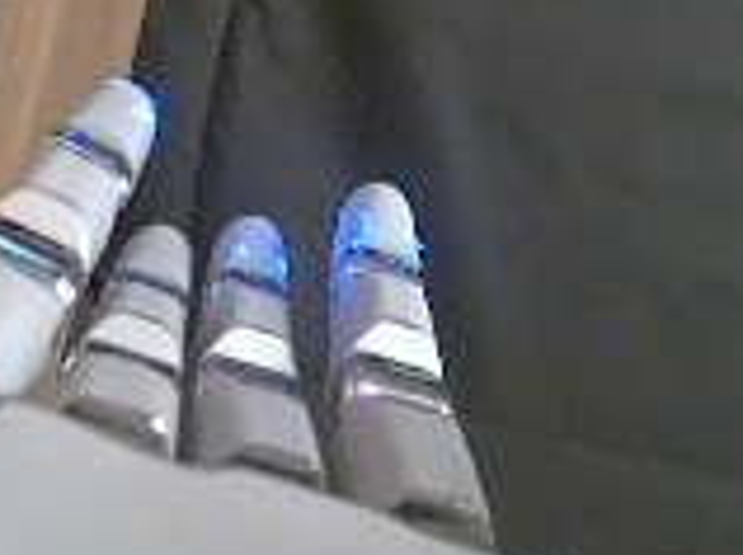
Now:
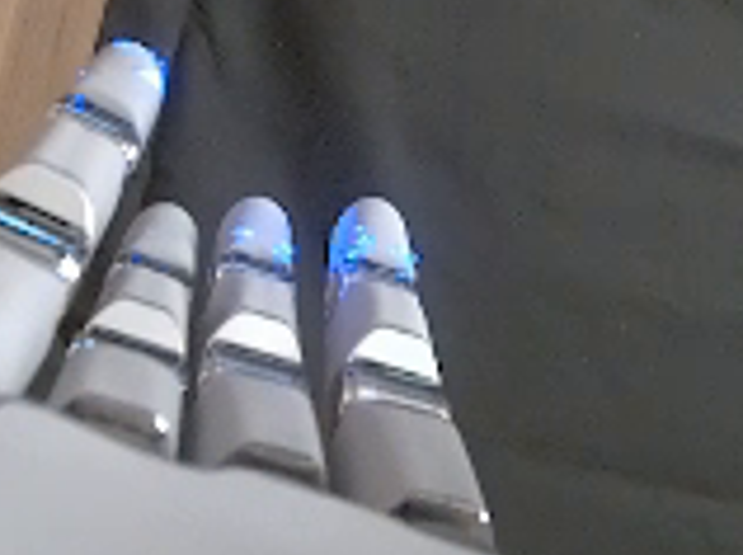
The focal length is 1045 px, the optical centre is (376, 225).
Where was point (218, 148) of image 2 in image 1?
[271, 121]
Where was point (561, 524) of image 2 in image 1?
[618, 512]
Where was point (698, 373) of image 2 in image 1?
out of view
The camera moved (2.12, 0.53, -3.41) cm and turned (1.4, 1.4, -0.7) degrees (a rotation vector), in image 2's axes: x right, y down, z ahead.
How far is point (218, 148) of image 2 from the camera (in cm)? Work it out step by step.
In image 1: (271, 121)
Lens distortion: small, but non-square pixels can throw off triangulation
Depth ≈ 62.1 cm
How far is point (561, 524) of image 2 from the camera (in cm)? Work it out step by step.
In image 1: (618, 512)
Lens distortion: small, but non-square pixels can throw off triangulation
Depth ≈ 63.9 cm
